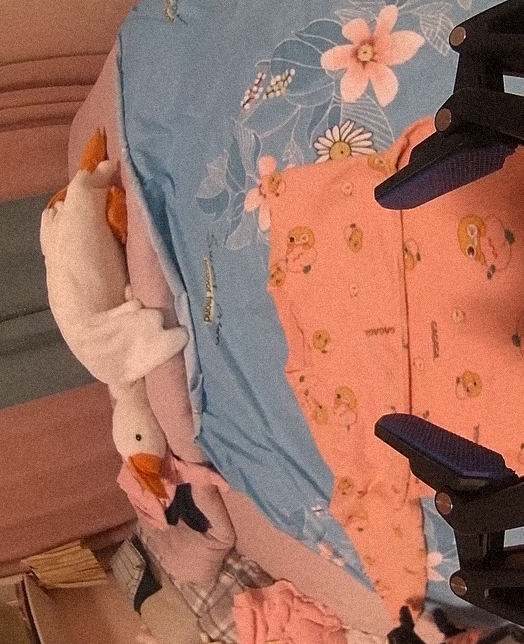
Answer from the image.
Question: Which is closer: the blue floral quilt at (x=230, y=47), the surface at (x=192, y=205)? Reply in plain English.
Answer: The blue floral quilt at (x=230, y=47) is closer to the camera.

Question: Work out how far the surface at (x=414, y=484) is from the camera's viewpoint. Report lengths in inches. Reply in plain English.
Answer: Its depth is about 10.8 inches.

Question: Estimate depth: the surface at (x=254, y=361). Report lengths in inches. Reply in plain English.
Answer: 18.2 inches, roughly.

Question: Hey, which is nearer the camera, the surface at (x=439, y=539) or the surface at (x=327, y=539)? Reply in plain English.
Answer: The surface at (x=439, y=539), it seems.

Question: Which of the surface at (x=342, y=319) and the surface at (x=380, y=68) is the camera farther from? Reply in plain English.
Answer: My answer is the surface at (x=342, y=319).

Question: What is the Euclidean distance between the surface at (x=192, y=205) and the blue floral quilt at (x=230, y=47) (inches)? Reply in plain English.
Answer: Somewhere around 10.6 inches.

